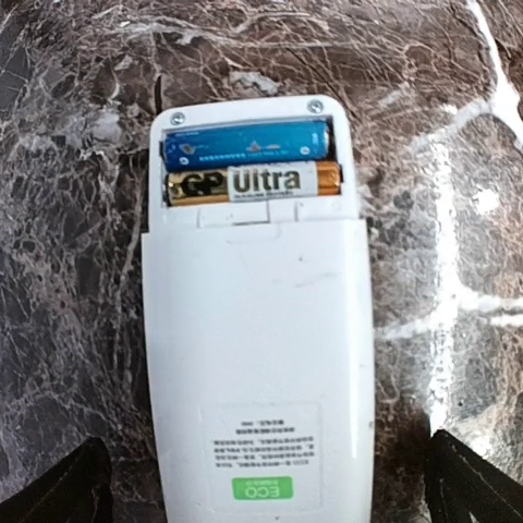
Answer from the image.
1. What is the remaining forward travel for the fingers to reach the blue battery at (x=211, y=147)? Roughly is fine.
About 33 millimetres.
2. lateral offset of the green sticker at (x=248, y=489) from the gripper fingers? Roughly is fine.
Left by 5 millimetres.
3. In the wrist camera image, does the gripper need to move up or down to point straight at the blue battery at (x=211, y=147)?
Up.
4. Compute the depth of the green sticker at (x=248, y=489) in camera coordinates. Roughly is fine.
About 81 millimetres.
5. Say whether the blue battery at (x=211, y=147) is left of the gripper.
Yes.
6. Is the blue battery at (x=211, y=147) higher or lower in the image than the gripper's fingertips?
Higher.
